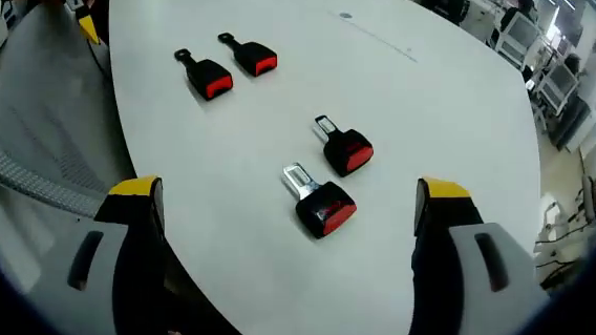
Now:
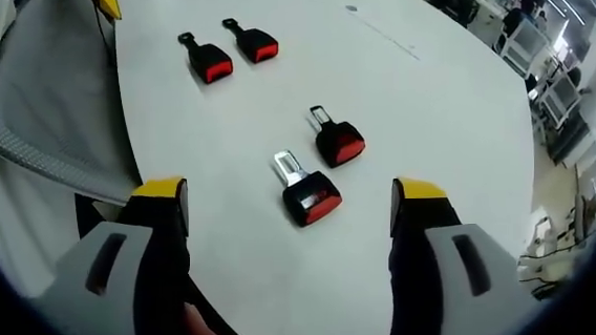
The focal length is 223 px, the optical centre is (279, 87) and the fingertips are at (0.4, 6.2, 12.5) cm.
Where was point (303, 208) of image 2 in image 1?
[319, 220]
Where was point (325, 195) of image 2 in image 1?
[340, 205]
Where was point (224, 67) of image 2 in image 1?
[223, 82]
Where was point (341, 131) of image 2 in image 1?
[349, 139]
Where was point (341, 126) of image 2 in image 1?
[348, 134]
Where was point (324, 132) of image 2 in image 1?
[332, 142]
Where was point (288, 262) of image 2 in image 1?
[306, 274]
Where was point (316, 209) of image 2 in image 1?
[332, 220]
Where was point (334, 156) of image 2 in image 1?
[344, 165]
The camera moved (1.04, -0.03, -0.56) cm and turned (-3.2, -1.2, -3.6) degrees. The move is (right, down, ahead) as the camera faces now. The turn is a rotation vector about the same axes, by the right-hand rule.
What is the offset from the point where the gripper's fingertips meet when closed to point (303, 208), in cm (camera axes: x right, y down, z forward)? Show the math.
Match in image 1: (319, 220)
Lens distortion: too large to triangulate
Depth ≈ 19.8 cm
Right of the camera ≈ 2.3 cm
Down from the camera ≈ 12.0 cm
From the fingertips = (right, down, depth) - fingertips = (2.3, 12.0, 19.8) - (0.4, 6.2, 12.5) = (1.9, 5.8, 7.3) cm
Between the fingers? no
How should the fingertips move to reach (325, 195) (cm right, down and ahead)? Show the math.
Match in image 1: (340, 205)
Lens distortion: too large to triangulate
Depth ≈ 20.8 cm
Right of the camera ≈ 4.7 cm
Down from the camera ≈ 11.1 cm
From the fingertips = (right, down, depth) - fingertips = (4.7, 11.1, 20.8) - (0.4, 6.2, 12.5) = (4.3, 4.9, 8.3) cm
Between the fingers? no
